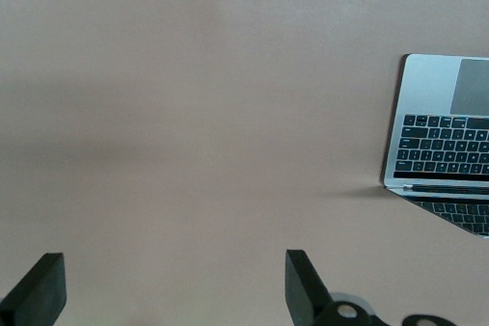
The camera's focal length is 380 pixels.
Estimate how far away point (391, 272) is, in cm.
63.6
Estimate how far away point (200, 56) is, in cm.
54.6
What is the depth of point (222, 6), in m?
0.529
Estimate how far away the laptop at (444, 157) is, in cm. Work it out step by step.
True size ≈ 23.8 cm
Edges: (444, 55), (444, 219)
Size in pixels = 219 − 55 = 164 px
Depth = focal length × true size ÷ size in pixels = 380 × 23.8 ÷ 164 = 55.1 cm
